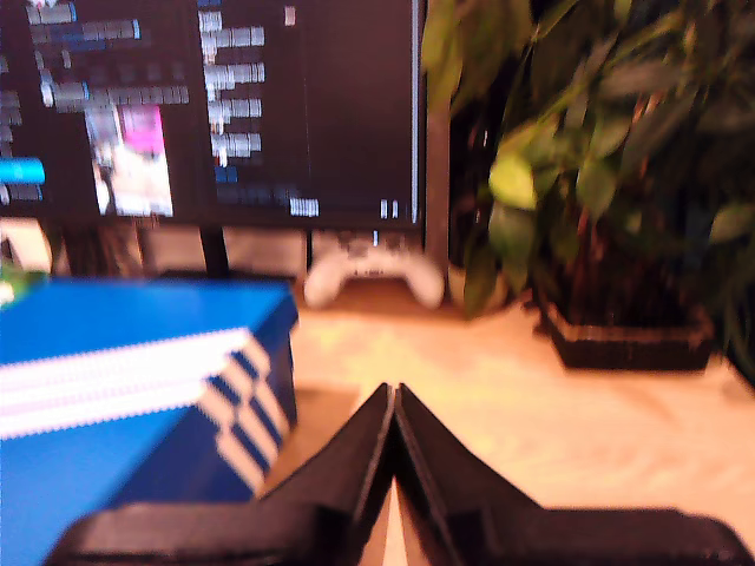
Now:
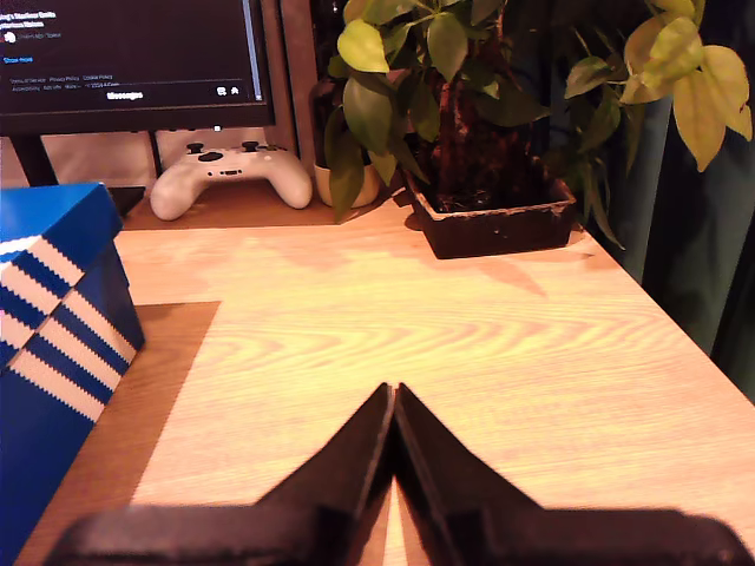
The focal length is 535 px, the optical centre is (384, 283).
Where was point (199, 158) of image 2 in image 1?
[348, 257]
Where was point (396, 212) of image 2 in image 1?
[526, 320]
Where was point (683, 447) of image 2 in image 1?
out of view
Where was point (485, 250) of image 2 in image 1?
[616, 371]
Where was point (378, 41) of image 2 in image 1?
[528, 182]
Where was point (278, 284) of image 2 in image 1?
[412, 381]
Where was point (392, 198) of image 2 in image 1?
[521, 306]
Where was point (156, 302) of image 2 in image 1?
[305, 385]
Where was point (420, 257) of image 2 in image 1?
[548, 370]
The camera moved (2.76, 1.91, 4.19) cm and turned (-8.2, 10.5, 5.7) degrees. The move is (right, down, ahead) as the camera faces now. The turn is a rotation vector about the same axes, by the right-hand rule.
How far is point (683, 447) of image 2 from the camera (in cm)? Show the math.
In image 1: out of view, so can't triangulate
Estimated depth ≈ 27.4 cm
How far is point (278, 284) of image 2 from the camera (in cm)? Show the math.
In image 1: (412, 381)
Lens distortion: small
With the camera's turn undone = (412, 381) rotated by (8.2, -10.5, -5.7) degrees = (320, 305)
Parallax in x = 320 - 278 = 42 px
Pixels from centre = 320 - 384 = -64 px
Depth = (focal length × move right - pixels from centre × move ahead) / parallax = (535 × 2.76 - (-64) × 4.19) / 42 = (1476.6 - (-268.16)) / 42 = 1744.76 / 42 = 41.5 cm
